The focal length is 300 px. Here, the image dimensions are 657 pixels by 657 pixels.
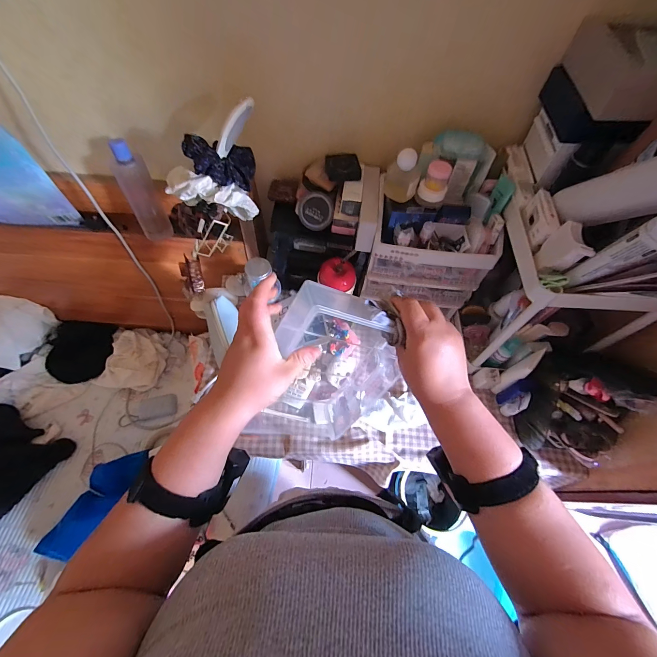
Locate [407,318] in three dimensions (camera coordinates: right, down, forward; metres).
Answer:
(0.083, -0.010, 0.320)

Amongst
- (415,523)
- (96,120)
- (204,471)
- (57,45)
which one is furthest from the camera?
(96,120)

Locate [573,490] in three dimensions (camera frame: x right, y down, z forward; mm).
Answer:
(504, 334, 624)

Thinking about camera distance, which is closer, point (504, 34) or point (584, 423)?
point (504, 34)

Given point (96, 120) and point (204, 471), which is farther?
point (96, 120)

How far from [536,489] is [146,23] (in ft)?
2.714

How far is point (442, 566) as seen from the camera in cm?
22.8

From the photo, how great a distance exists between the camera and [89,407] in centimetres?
93.7

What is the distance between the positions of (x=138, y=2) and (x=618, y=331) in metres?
0.932

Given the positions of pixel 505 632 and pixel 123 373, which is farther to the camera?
pixel 123 373

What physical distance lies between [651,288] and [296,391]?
55.6cm

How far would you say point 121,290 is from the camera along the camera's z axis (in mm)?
977

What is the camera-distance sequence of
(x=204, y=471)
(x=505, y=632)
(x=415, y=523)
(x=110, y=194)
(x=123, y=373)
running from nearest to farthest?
(x=505, y=632) < (x=204, y=471) < (x=415, y=523) < (x=110, y=194) < (x=123, y=373)

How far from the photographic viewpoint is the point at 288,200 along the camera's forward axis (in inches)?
24.94

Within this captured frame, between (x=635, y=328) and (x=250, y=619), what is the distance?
645mm

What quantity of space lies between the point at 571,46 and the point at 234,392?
2.220 feet

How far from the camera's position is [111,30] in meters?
0.480

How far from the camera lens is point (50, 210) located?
28.43 inches

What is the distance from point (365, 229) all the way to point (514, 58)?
34.3 centimetres

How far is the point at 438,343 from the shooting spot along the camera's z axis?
1.015ft

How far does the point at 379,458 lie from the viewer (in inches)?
23.83

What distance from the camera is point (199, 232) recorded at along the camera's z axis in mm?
597

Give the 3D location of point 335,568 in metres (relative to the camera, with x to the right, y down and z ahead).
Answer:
(0.005, 0.174, 0.220)
